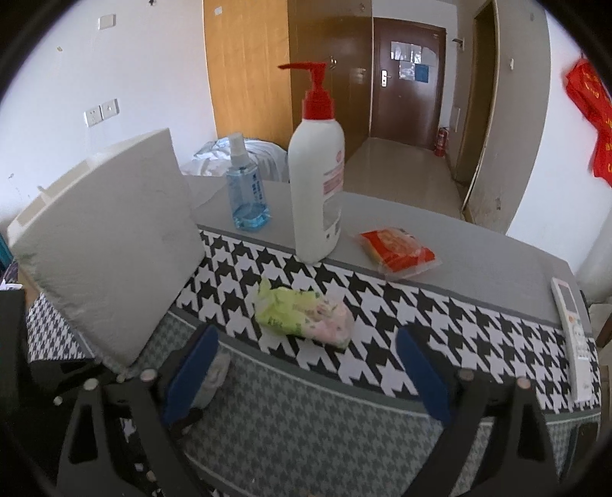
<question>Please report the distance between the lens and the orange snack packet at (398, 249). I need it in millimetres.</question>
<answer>roughly 233 mm</answer>
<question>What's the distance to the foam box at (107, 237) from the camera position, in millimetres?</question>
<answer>roughly 128 mm</answer>
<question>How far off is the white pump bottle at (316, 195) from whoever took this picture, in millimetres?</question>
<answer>roughly 198 mm</answer>
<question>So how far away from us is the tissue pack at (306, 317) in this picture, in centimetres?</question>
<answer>roughly 17.4 cm</answer>
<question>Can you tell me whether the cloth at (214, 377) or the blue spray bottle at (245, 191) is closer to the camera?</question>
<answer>the cloth</answer>
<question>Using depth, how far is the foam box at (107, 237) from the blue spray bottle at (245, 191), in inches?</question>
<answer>roughly 6.7 in</answer>
